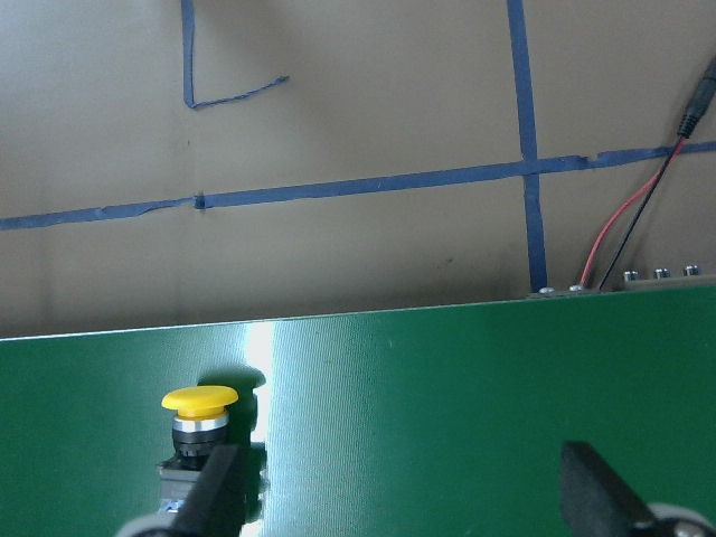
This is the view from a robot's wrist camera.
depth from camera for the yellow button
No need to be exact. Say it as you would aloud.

Twenty-eight centimetres

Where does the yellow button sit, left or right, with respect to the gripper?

Left

